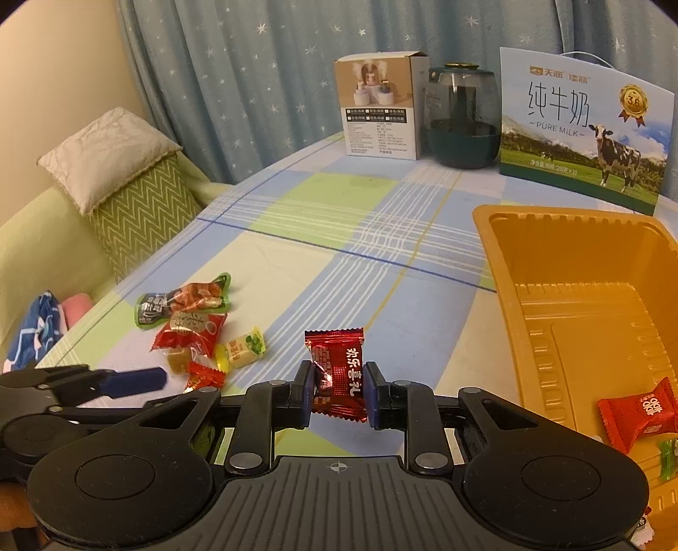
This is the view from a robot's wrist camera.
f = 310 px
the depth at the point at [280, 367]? about 9.5 inches
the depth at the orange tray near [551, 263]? about 9.1 inches
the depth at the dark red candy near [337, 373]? about 5.6 inches
